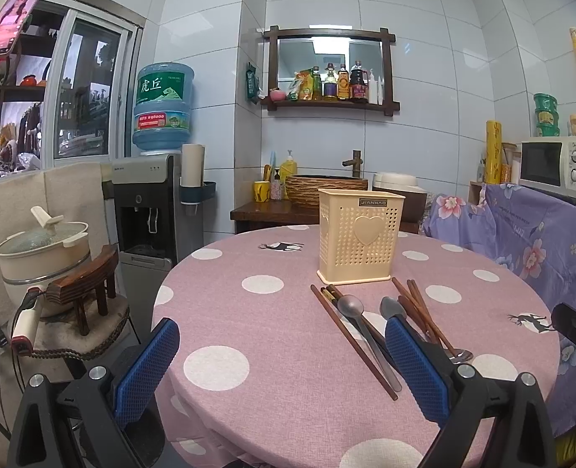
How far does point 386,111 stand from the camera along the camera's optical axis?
123.9 centimetres

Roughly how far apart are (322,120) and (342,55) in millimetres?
452

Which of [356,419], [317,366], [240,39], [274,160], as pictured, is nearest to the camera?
[356,419]

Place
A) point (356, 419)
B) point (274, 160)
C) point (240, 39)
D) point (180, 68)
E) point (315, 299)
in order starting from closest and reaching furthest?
point (356, 419)
point (315, 299)
point (180, 68)
point (240, 39)
point (274, 160)

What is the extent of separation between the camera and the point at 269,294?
0.391 m

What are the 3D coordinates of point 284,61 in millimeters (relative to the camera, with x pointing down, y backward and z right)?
(-1049, -1303, -15)

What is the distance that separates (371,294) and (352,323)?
0.322 ft

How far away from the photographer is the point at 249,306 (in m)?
0.357

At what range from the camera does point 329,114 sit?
1335 mm

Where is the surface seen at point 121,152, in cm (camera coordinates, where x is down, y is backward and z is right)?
(-40.0, -99.3, -78.7)

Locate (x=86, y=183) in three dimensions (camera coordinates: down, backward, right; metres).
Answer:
(-0.212, -0.784, -0.807)

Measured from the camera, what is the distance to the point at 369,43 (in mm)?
1169

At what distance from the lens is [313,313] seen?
0.343m

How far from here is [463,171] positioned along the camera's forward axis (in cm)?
125.7

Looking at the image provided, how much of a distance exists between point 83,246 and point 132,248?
57.9 centimetres

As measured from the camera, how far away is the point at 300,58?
4.201 feet

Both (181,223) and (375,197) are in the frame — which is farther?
(181,223)

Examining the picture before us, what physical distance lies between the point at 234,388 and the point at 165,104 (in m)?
1.025

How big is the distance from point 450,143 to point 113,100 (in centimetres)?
180.0

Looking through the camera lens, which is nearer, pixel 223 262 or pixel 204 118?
pixel 223 262

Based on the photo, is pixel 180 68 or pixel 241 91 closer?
pixel 180 68

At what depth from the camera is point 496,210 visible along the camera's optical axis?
966 millimetres

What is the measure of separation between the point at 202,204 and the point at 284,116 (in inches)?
27.50
